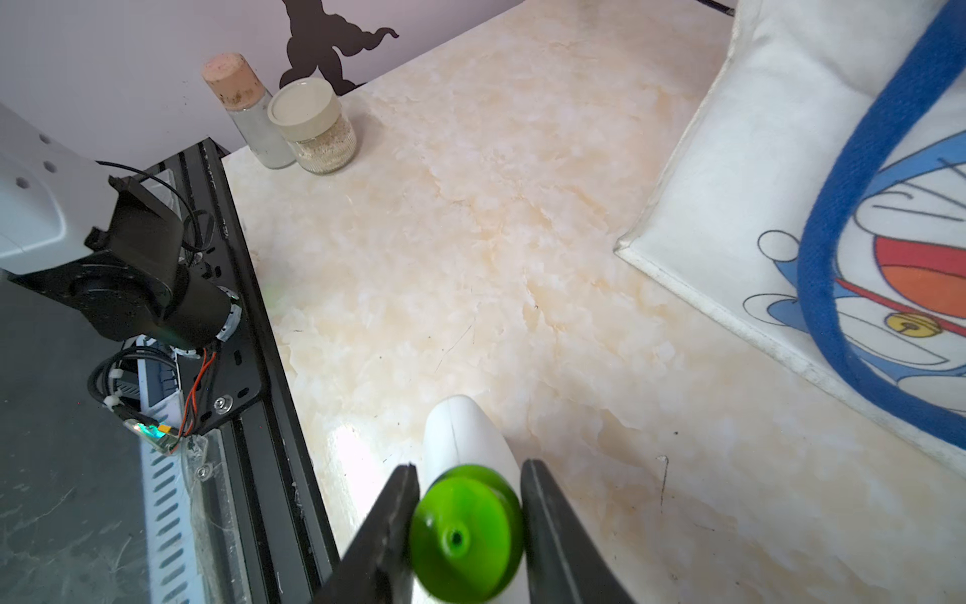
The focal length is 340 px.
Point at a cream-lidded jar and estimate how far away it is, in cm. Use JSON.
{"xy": [307, 116], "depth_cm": 37.6}
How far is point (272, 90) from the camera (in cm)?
51.3
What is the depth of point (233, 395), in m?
0.307
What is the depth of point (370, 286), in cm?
35.3
